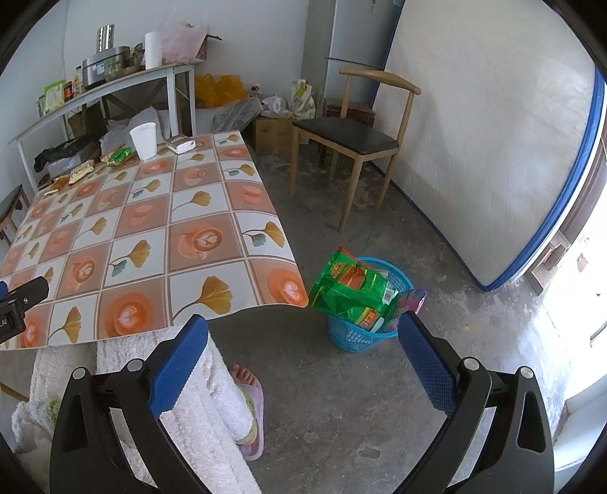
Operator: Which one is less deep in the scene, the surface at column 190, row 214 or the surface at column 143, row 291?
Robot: The surface at column 143, row 291.
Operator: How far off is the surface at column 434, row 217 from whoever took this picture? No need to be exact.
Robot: 118 cm.
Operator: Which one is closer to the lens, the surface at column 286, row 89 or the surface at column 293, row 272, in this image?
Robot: The surface at column 293, row 272.
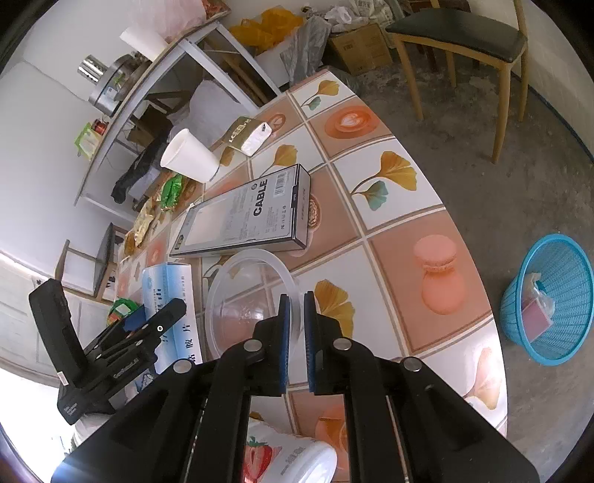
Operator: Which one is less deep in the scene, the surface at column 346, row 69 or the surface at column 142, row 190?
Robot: The surface at column 346, row 69.
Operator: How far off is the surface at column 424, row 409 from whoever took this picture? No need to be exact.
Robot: 4 cm.
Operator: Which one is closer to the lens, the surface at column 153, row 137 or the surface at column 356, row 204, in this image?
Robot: The surface at column 356, row 204.
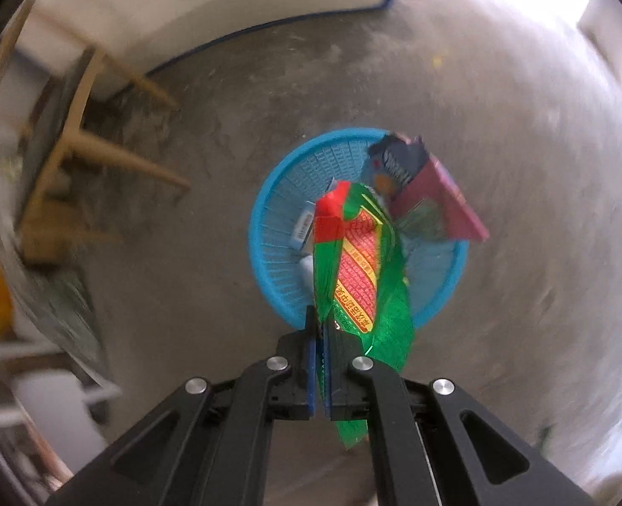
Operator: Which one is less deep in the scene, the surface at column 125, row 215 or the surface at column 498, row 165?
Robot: The surface at column 498, row 165.
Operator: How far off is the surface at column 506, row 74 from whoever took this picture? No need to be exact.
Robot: 42 cm.
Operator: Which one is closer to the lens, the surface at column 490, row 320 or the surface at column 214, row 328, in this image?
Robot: The surface at column 490, row 320.
